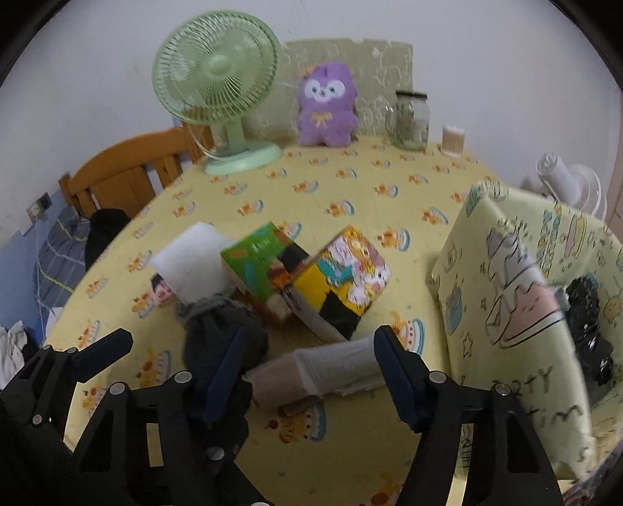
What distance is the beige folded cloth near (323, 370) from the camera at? 128 mm
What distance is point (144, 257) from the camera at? 252 mm
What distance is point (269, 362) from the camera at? 134 mm
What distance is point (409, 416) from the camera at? 65 mm
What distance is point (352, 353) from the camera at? 133 mm
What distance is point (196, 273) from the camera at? 186 mm
